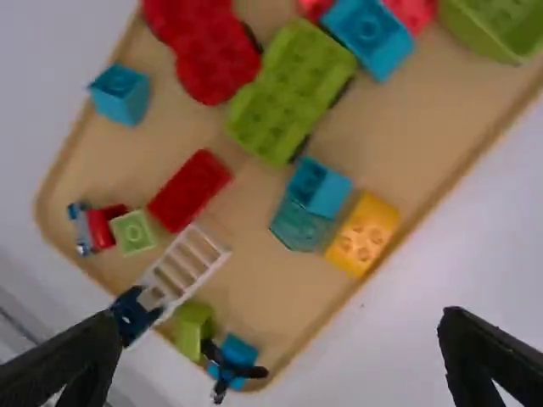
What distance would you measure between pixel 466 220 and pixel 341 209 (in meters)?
0.094

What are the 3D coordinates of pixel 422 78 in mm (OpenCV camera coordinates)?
(103, -92, 235)

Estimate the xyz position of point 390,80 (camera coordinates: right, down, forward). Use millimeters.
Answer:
(81, -92, 239)

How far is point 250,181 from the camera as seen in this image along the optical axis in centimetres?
27.1

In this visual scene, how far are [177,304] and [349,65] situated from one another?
236 mm

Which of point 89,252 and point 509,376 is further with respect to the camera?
point 89,252

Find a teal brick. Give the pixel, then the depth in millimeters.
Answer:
[312, 198], 230 millimeters

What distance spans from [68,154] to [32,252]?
111 mm

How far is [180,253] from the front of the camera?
284 millimetres

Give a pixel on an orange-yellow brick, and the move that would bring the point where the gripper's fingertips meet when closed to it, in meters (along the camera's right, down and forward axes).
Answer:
(362, 235), offset (0.060, -0.014, 0.146)

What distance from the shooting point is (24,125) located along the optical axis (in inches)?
11.85

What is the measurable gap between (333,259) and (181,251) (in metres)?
0.129

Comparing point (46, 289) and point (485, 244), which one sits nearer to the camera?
point (485, 244)

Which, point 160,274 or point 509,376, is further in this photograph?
point 160,274

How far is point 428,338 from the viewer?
269mm

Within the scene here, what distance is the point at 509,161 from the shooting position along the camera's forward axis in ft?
0.774

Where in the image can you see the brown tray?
(262,288)

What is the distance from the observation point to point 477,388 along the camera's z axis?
0.080 metres

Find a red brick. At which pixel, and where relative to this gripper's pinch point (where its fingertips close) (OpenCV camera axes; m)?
(188, 190), offset (-0.071, -0.047, 0.164)

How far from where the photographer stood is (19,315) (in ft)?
1.118

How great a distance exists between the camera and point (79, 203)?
292mm
